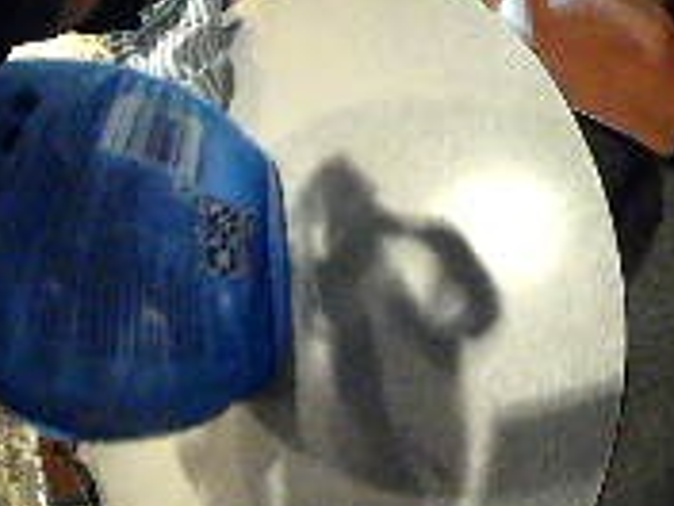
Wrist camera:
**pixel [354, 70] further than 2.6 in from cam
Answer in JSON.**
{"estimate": true}

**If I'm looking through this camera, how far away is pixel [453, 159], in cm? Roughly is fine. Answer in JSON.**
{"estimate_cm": 9}

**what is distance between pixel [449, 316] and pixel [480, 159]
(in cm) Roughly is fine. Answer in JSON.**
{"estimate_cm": 5}

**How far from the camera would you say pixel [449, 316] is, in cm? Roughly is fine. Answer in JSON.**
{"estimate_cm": 7}

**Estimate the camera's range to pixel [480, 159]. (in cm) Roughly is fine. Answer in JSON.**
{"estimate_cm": 8}

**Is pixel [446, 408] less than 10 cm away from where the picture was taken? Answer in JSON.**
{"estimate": true}

